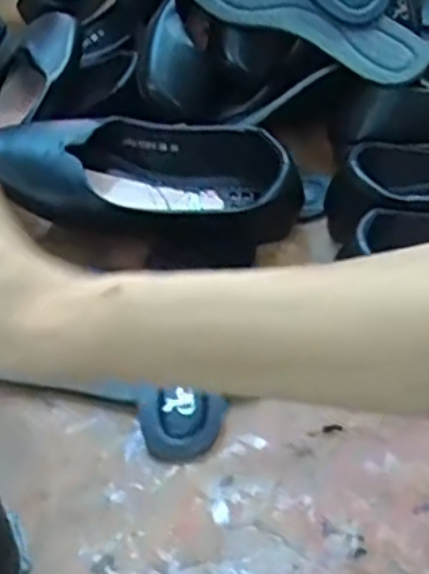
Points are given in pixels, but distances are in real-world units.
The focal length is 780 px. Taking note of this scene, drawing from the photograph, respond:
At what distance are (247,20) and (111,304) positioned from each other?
415mm

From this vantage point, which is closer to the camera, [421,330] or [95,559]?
[421,330]

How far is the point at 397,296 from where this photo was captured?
0.275m

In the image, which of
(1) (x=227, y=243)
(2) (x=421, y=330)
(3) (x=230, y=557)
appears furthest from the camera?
(1) (x=227, y=243)

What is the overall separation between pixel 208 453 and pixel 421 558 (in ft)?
0.455

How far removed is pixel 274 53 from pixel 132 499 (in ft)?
1.270

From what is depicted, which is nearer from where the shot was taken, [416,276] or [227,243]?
[416,276]

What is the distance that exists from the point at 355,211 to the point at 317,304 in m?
0.296

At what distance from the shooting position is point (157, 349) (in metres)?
0.278

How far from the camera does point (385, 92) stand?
0.580 m

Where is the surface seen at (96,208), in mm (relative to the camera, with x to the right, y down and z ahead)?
(-84, -56, 569)

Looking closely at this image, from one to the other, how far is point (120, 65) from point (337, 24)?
0.611ft

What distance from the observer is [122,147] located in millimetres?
604

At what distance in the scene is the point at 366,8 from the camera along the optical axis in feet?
1.971

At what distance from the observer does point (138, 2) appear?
0.729 meters

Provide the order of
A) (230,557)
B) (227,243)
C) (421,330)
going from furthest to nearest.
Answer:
1. (227,243)
2. (230,557)
3. (421,330)

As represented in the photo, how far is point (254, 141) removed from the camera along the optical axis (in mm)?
583

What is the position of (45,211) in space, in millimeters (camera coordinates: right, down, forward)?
(-123, -55, 580)

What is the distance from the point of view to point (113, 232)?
587mm

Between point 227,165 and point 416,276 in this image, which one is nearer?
point 416,276

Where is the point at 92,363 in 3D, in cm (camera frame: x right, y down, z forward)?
(-4.2, 2.6, 27.6)

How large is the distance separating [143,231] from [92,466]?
0.181m

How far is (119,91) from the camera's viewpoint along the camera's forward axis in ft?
2.027
